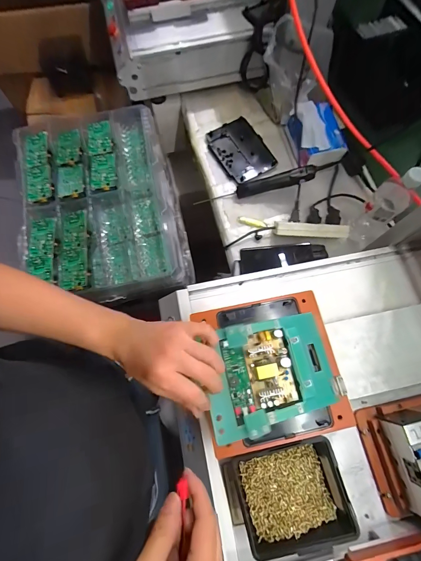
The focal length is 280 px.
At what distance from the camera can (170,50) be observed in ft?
2.298

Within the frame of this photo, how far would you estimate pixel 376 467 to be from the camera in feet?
1.377

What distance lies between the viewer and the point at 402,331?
1.490 ft

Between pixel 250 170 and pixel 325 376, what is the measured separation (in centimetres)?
54.7

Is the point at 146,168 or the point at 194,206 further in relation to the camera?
the point at 194,206

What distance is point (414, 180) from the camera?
0.491m

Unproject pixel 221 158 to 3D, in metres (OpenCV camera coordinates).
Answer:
(0.030, -0.328, 0.752)

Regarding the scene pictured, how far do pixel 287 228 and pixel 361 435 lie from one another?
426mm

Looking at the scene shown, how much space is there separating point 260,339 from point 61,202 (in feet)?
1.904

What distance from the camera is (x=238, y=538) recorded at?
1.302ft

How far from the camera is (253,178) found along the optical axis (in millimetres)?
734

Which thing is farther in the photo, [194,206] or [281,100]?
[194,206]

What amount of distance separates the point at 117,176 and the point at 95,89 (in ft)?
2.557

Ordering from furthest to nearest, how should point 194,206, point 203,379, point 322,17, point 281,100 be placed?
point 194,206 → point 281,100 → point 322,17 → point 203,379

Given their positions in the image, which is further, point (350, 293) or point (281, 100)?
point (281, 100)

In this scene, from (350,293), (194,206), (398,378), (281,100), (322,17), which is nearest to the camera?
(398,378)

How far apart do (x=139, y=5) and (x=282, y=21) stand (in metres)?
0.328

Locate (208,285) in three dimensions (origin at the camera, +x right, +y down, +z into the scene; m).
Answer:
(-0.003, 0.009, 0.507)

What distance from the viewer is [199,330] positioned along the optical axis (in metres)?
0.331

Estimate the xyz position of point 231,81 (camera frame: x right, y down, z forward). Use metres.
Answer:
(0.059, -0.567, 0.797)

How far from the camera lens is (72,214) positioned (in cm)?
66.9

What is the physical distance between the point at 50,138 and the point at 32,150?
7.5cm

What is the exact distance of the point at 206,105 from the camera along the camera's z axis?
31.94 inches
